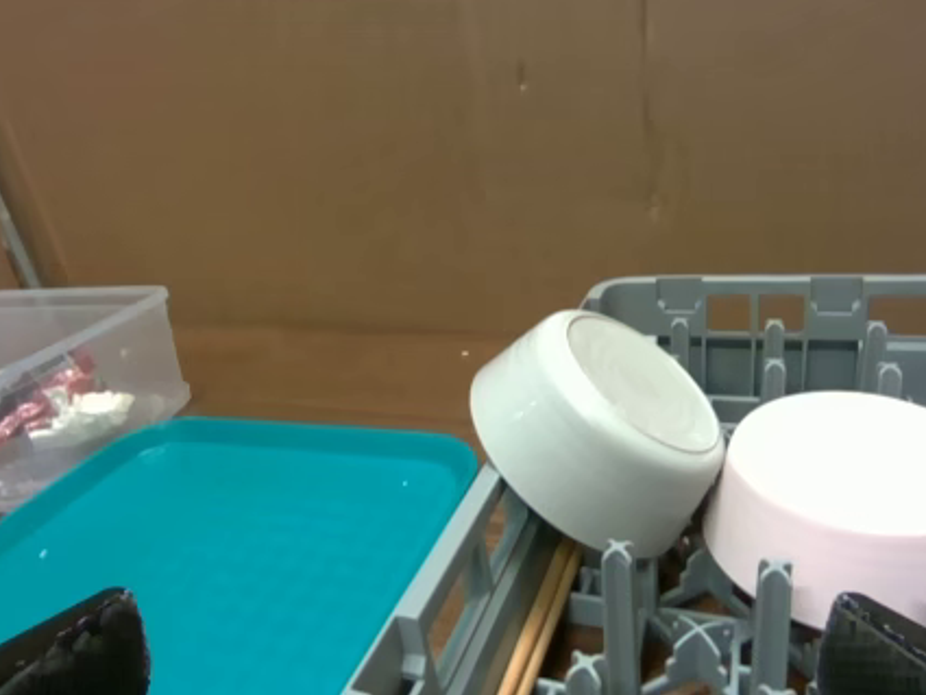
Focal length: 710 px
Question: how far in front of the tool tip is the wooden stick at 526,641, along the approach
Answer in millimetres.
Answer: About 146 millimetres.

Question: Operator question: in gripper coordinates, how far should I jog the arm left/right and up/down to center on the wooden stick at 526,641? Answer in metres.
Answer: You'd move 0.018 metres right and 0.151 metres down.

